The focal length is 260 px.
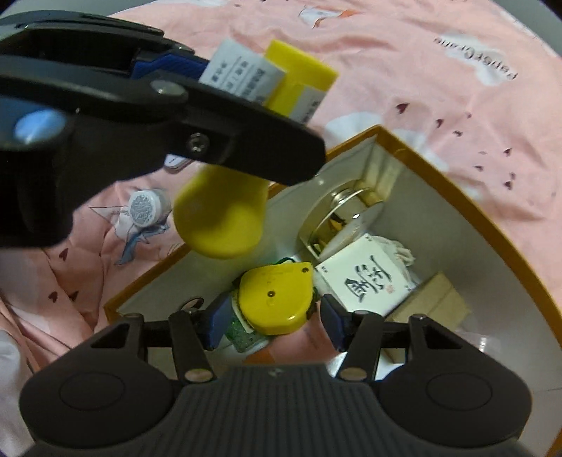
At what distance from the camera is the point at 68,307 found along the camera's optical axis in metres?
0.203

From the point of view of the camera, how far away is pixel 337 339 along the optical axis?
10.0 centimetres

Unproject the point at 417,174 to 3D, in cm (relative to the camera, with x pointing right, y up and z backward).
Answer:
(10.2, 4.5, -16.8)

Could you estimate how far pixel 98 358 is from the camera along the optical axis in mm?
54

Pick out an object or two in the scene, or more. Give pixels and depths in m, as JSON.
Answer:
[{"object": "pink bedspread", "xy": [457, 105], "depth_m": 0.237}, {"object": "beige carton", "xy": [429, 302], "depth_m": 0.166}, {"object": "yellow tape-measure-like case", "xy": [278, 297], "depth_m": 0.173}, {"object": "small silver-capped jar", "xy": [146, 207], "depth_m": 0.259}, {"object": "gold round tin", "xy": [346, 211], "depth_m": 0.189}]

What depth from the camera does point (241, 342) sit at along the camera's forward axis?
186mm

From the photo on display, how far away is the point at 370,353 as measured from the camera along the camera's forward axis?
68 millimetres

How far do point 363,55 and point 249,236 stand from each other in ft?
1.014

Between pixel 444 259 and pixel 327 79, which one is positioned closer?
pixel 327 79

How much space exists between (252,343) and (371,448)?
0.164m

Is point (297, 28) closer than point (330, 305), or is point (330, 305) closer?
point (330, 305)

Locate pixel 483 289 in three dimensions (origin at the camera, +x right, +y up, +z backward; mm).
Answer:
(165, -42, -159)

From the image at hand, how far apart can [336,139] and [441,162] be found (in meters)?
0.110

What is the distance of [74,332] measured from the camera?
0.623 feet

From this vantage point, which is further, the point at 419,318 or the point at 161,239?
the point at 161,239

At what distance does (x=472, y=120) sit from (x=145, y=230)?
41.8 cm

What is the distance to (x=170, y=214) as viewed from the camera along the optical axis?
11.10 inches

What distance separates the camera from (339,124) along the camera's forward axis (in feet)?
0.784
